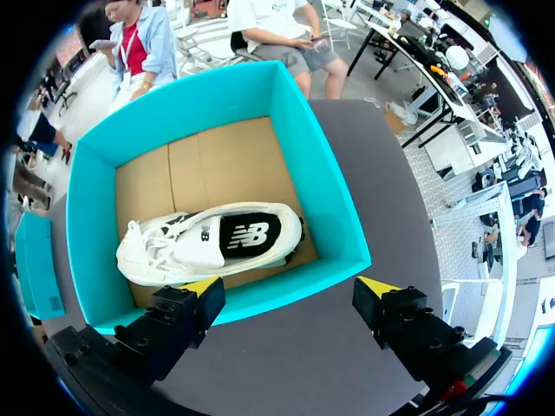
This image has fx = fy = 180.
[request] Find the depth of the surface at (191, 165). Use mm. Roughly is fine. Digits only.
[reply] 281
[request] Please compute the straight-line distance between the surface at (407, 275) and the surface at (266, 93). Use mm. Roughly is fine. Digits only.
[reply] 454
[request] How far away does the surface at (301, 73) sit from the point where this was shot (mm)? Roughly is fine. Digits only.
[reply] 746
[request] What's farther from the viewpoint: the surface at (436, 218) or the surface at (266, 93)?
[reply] surface at (436, 218)
